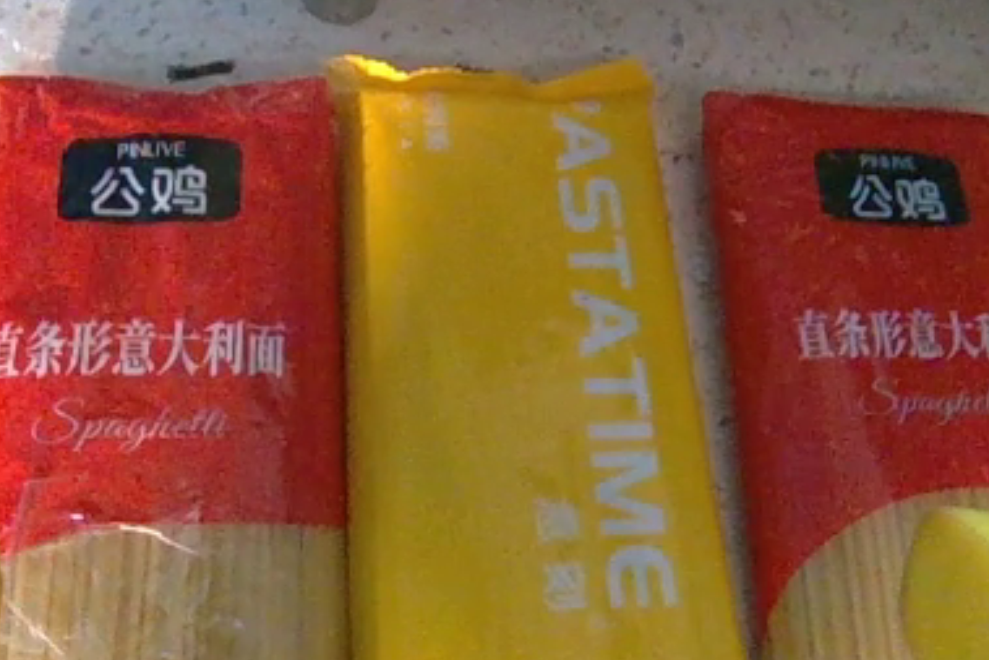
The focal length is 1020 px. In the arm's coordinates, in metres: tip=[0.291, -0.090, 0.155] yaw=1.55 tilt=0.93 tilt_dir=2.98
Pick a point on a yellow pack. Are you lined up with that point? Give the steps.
Yellow pack: at (528, 470)
Going straight down, the gripper lands at: (336, 622)
Gap right in the picture ≈ 0.039 m
Gap up in the picture ≈ 0.031 m
Picture right, in the arm's axes = (cos(yaw), sin(yaw)) = (cos(1.55), sin(1.55)) = (0.021, 1.000)
Picture up, in the arm's axes = (-sin(yaw), cos(yaw)) = (-1.000, 0.021)
Move = gap right · picture right + gap up · picture up = 0.039 · (0.021, 1.000) + 0.031 · (-1.000, 0.021) = (-0.030, 0.040) m
Target = tip + move = (0.291, -0.090) + (-0.030, 0.040) = (0.261, -0.050) m
Distance to move = √((-0.030)² + 0.040²) = 0.050 m
Lined up (within 0.02 m)? 0.050 ≥ 0.02, so no
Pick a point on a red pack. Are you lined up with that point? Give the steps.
Red pack: at (147, 361)
Going straight down, the gripper lands at: (336, 622)
Gap right in the picture ≈ -0.042 m
Gap up in the picture ≈ 0.049 m
Picture right, in the arm's axes = (cos(yaw), sin(yaw)) = (cos(1.55), sin(1.55)) = (0.021, 1.000)
Picture up, in the arm's axes = (-sin(yaw), cos(yaw)) = (-1.000, 0.021)
Move = gap right · picture right + gap up · picture up = -0.042 · (0.021, 1.000) + 0.049 · (-1.000, 0.021) = (-0.050, -0.041) m
Target = tip + move = (0.291, -0.090) + (-0.050, -0.041) = (0.241, -0.131) m
Distance to move = √((-0.050)² + (-0.041)²) = 0.065 m
Lined up (within 0.02 m)? 0.065 ≥ 0.02, so no
